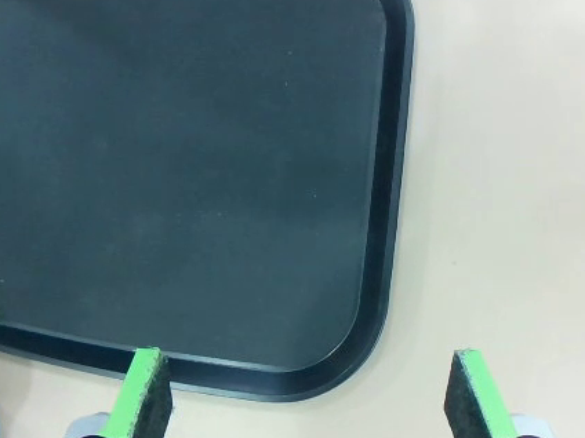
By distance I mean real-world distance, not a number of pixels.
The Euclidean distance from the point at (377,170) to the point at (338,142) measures 2.6 cm.
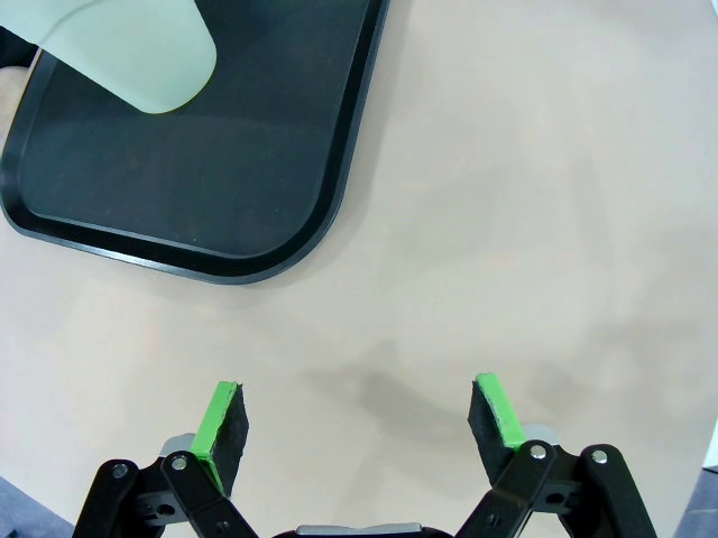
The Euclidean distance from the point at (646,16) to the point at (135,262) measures 40.7 cm.
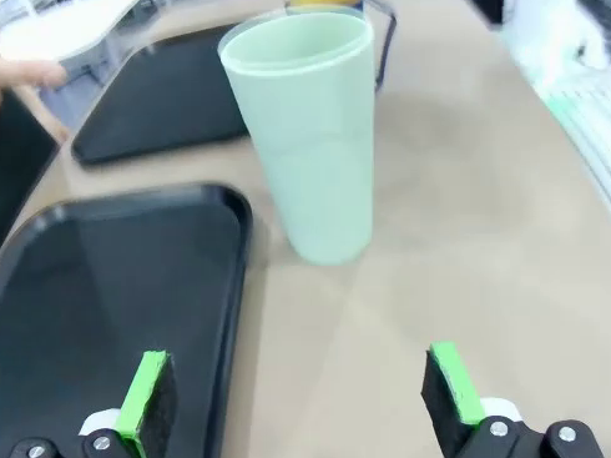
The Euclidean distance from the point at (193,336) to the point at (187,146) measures 24.1 cm.
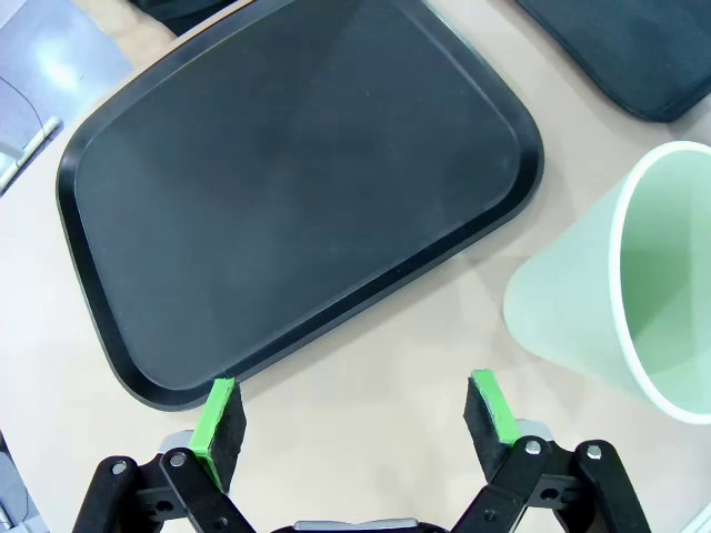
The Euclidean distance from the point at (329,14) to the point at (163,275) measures 24.1 cm.
